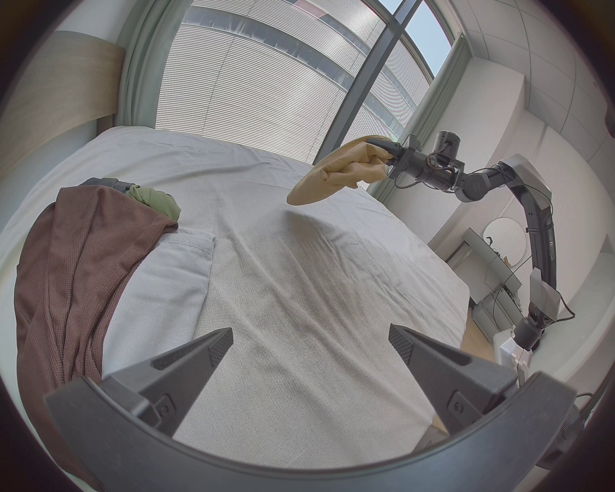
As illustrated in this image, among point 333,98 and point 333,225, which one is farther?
point 333,98

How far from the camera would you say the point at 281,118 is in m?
1.06

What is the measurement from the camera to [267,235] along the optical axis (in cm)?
36.2

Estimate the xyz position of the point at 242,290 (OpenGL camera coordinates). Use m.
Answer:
(-0.101, -0.068, -0.243)

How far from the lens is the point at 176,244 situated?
0.668ft

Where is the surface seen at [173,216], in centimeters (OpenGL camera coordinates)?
(-23.0, 5.2, -23.4)

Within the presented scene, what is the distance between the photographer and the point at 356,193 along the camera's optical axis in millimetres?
1121

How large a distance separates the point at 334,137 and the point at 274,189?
111.5cm

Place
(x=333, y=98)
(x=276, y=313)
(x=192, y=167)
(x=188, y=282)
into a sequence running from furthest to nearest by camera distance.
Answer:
(x=333, y=98), (x=192, y=167), (x=276, y=313), (x=188, y=282)

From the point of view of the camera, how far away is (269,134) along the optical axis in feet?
3.61

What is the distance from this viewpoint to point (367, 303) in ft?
1.11

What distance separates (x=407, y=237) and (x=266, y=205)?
2.720ft

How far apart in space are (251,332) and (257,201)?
35.7cm

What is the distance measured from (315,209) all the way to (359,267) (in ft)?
0.88

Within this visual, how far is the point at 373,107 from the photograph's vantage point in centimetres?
118.9

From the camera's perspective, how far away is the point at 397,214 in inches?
76.26

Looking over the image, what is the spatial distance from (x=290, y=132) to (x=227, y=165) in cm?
87.3

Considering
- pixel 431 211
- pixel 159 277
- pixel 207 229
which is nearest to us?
pixel 159 277

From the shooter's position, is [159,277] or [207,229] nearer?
[159,277]

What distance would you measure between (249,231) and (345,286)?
0.24 metres

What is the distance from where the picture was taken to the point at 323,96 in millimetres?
1053

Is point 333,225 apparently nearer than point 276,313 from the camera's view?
No

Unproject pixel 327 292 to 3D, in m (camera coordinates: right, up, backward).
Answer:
(0.040, -0.089, -0.317)
